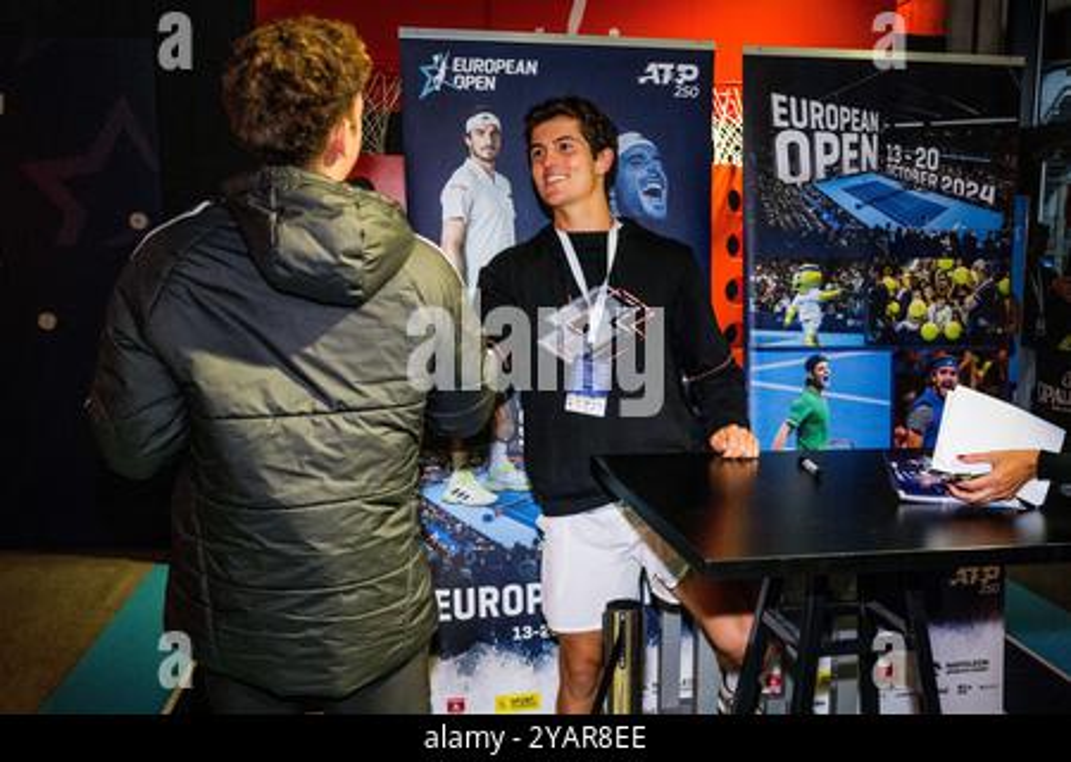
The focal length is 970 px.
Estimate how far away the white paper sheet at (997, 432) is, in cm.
182.2
